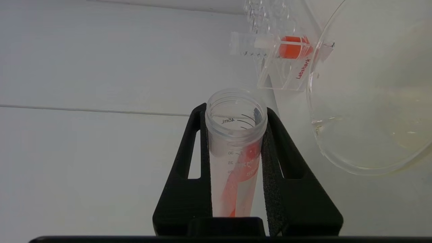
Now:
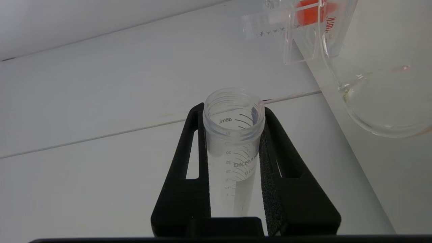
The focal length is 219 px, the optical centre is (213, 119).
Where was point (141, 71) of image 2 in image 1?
[110, 51]
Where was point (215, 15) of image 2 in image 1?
[200, 20]
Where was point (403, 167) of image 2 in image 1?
[333, 201]
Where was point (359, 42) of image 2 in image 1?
[324, 86]
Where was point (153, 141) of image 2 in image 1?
[106, 127]
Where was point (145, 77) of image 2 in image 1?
[113, 59]
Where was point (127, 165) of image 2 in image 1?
[69, 146]
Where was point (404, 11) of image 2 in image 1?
[363, 73]
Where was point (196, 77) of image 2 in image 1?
[168, 75]
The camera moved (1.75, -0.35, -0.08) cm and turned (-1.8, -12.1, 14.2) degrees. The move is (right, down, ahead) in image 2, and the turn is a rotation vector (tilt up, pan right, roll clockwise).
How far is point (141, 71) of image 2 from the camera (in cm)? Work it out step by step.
In image 1: (110, 51)
Lens distortion: small
Corrected for the turn = (110, 51) rotated by (1.8, 12.1, -14.2) degrees = (148, 69)
Parallax in x = 148 - 141 = 7 px, too small to triangulate
Estimated depth ~ 55.1 cm
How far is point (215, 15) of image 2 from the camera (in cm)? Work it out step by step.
In image 1: (200, 20)
Lens distortion: small
Corrected for the turn = (200, 20) rotated by (1.8, 12.1, -14.2) degrees = (221, 12)
Parallax in x = 221 - 215 = 6 px, too small to triangulate
Estimated depth ~ 62.2 cm
